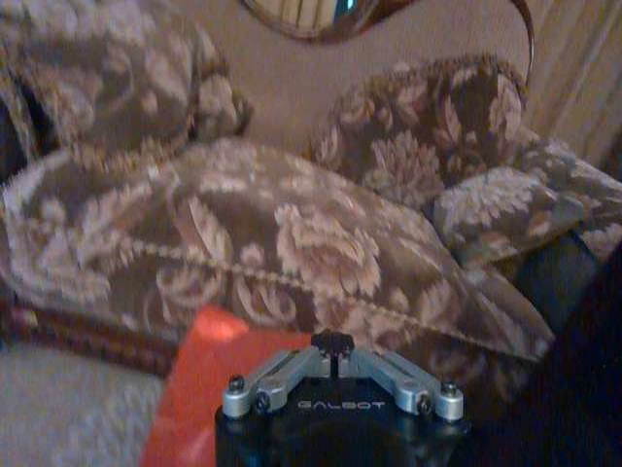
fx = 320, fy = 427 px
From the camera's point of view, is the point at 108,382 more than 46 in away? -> No.
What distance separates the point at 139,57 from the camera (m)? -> 0.743 m.
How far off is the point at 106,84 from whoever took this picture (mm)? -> 674 mm.
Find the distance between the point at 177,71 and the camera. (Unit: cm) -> 85.7 cm.
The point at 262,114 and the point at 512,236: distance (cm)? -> 97.2 cm.
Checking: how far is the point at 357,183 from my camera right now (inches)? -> 46.6 in.
